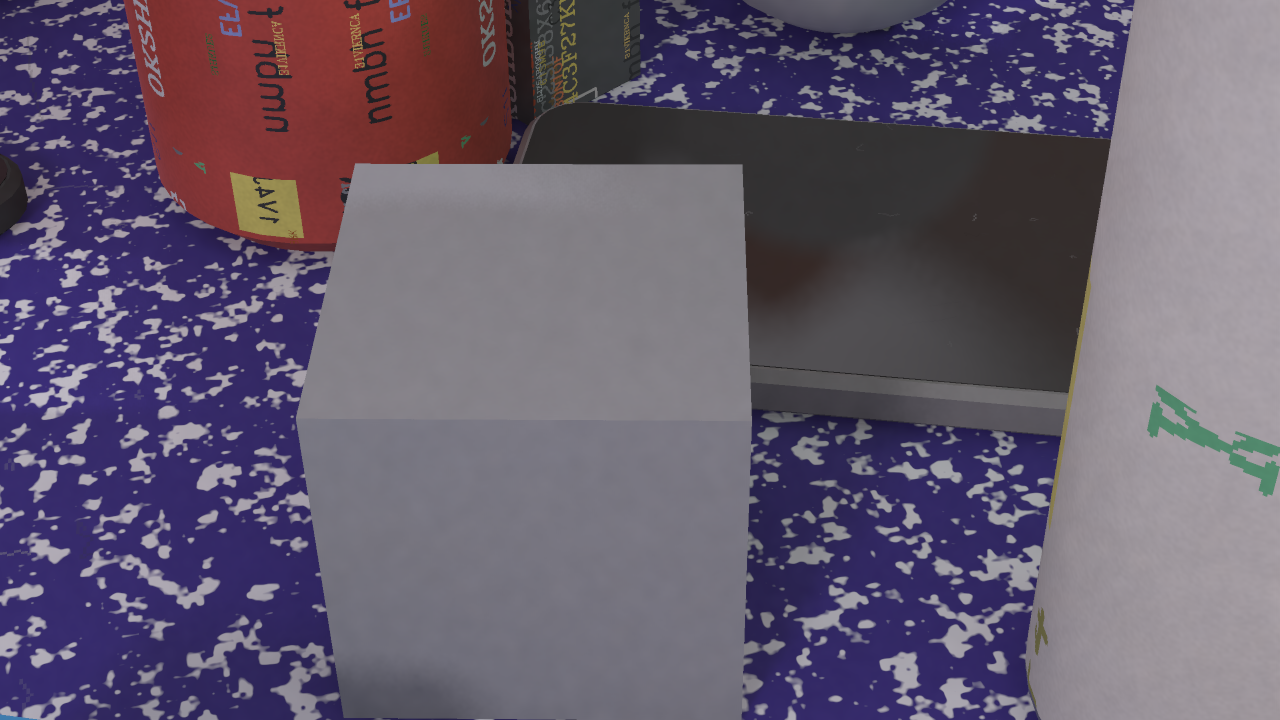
* **excess range of the surface at 583,150 relative to the surface at 725,175:** 81 millimeters
* **nearest to cam (the surface at 1010,191|the surface at 1100,279):** the surface at 1100,279
* **camera depth of the cube at 534,442:** 219 millimeters
* **sensor-to-surface at 738,414 distance:** 218 millimeters
* **the surface at 1159,606 camera depth:** 211 millimeters
* **the surface at 1159,606 to the cube at 534,442 dist:** 70 millimeters
